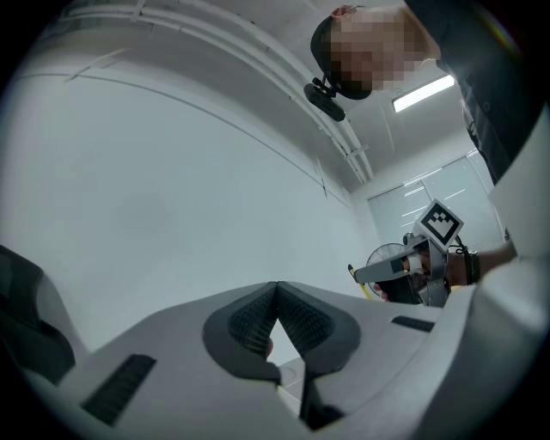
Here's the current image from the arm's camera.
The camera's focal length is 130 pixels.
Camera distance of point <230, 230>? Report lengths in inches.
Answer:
~21.1 in
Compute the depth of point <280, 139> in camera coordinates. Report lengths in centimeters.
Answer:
~118.5 cm
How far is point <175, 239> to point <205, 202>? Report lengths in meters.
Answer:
~0.192 m
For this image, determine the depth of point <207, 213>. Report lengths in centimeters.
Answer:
~49.1 cm
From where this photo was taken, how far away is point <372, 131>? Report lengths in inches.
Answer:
~76.4 in
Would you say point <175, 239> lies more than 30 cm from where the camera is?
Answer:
yes
